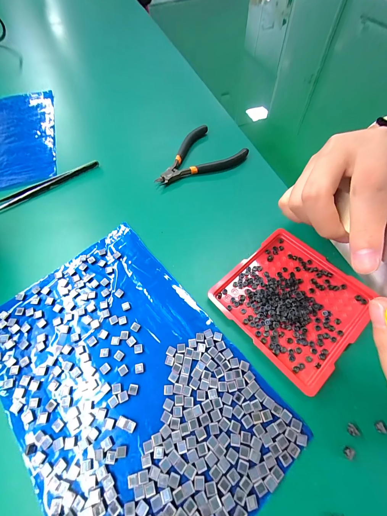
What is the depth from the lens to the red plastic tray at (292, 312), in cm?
18.4
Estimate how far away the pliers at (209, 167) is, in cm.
28.3
